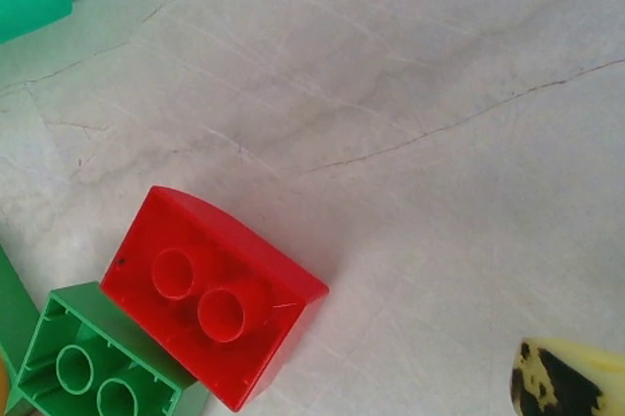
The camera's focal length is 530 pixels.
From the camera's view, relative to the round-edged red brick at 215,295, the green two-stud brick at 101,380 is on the left.
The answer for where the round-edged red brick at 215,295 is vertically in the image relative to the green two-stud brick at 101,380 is up.
